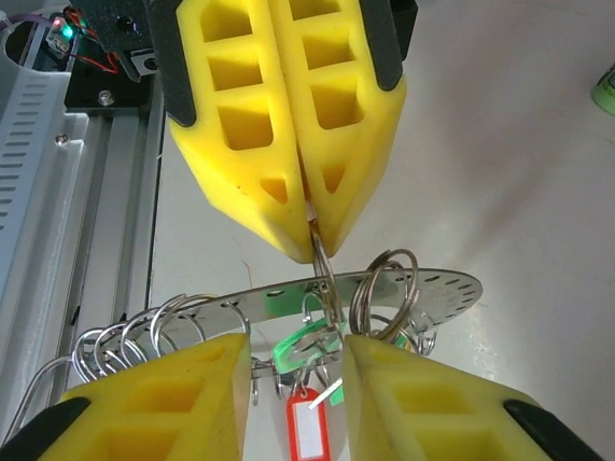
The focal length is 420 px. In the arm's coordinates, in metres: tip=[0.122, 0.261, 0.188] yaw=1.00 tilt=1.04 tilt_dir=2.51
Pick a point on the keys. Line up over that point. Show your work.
Keys: at (307, 425)
Going straight down, the gripper lands at: (265, 427)
Error right in the picture ~ 0.023 m
Error up in the picture ~ -0.001 m
Picture right, in the arm's axes = (cos(yaw), sin(yaw)) = (cos(1.00), sin(1.00)) = (0.540, 0.841)
Picture up, in the arm's axes = (-sin(yaw), cos(yaw)) = (-0.841, 0.540)
Move = error right * picture right + error up * picture up = 0.023 * (0.540, 0.841) + (-0.001) * (-0.841, 0.540) = (0.013, 0.019) m
Goal = tip + move = (0.122, 0.261) + (0.013, 0.019) = (0.135, 0.280) m
Length of the move = sqrt(0.013**2 + 0.019**2) = 0.023 m
Lined up to begin with (within 0.02 m)? 0.023 >= 0.02, so no
